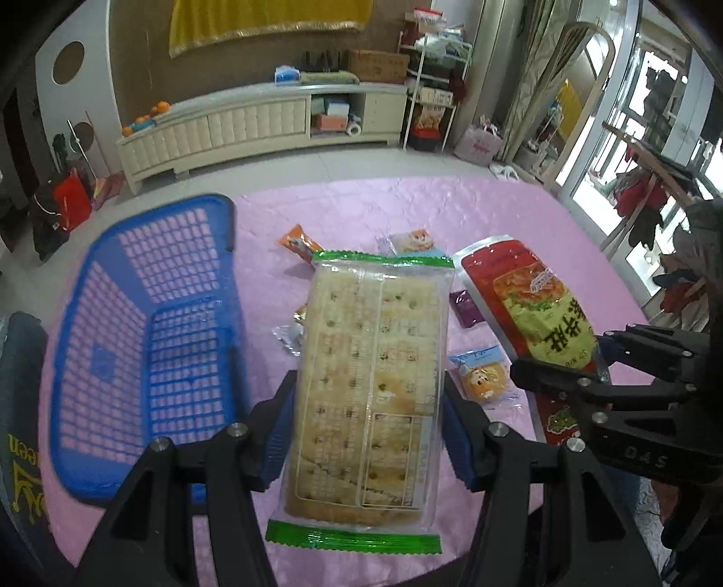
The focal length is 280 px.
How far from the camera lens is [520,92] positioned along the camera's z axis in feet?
3.927

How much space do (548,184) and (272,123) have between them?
1787mm

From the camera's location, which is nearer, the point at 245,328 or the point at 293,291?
the point at 245,328

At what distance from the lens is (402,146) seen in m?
1.524

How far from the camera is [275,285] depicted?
324mm

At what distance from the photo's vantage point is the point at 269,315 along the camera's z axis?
0.299m

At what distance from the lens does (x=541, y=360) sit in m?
0.122

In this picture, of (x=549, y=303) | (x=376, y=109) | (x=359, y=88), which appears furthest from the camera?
(x=376, y=109)

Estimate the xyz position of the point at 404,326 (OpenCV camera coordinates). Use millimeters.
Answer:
(15, 9, 107)

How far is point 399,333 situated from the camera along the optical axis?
0.106 meters

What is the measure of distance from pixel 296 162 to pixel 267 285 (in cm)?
124.1

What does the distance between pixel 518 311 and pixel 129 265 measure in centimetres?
36.1

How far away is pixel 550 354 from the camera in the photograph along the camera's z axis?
12.0 cm

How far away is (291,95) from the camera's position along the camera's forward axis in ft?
3.535

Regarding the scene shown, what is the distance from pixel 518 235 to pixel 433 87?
53.20 inches

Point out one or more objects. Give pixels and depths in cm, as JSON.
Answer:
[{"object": "blue basket", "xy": [136, 316], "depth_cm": 24.2}, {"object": "cream cabinet", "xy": [253, 127], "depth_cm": 114.9}, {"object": "pink table", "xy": [362, 203], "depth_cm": 43.6}, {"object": "small cake pack", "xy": [481, 377], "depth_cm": 25.6}]

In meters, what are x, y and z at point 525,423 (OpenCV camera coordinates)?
(0.181, 0.135, 0.252)
